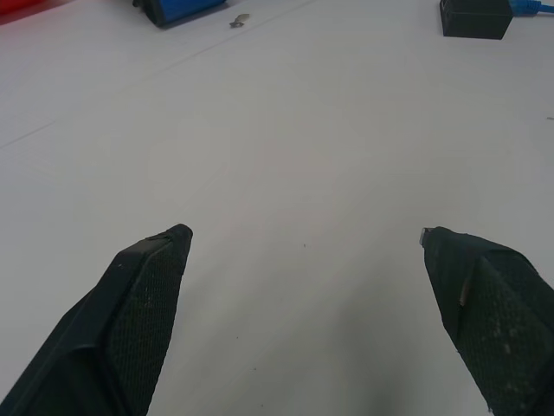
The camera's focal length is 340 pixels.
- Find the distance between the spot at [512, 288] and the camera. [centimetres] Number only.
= 6
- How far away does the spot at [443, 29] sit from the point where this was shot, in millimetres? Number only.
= 275
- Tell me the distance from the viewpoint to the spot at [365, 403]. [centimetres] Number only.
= 11
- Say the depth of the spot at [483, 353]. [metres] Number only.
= 0.07
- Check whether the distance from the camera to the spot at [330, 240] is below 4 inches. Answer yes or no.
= No
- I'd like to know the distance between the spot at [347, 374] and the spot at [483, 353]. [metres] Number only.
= 0.06
